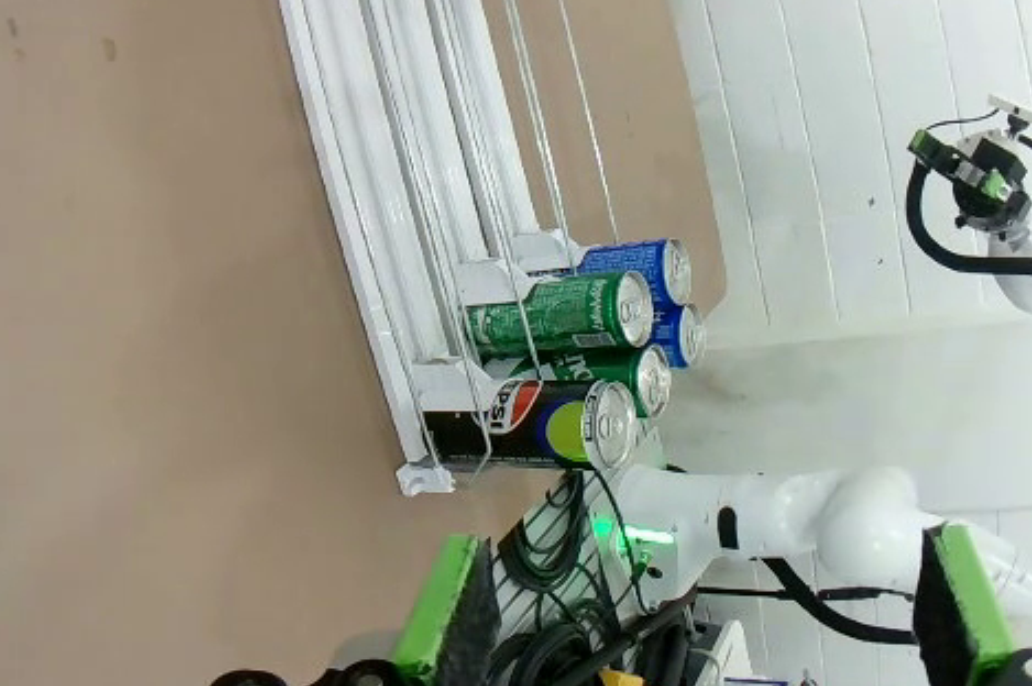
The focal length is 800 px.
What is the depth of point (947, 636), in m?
0.11
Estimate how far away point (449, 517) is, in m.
0.56
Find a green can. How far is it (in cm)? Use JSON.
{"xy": [577, 311], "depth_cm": 51.8}
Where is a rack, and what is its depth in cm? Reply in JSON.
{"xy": [441, 234], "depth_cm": 56.1}
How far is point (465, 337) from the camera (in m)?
0.57
